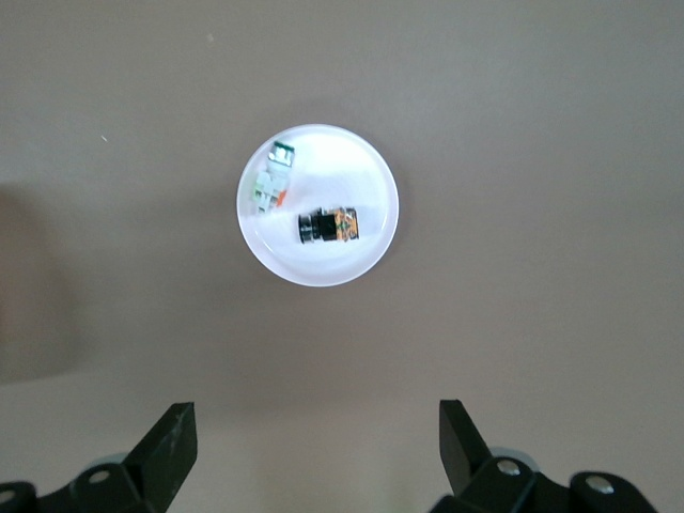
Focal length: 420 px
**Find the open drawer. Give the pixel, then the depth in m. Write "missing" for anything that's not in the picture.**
missing

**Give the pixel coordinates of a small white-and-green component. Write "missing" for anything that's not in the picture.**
(273, 185)

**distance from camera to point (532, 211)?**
0.483 m

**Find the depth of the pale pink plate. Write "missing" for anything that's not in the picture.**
0.501 m

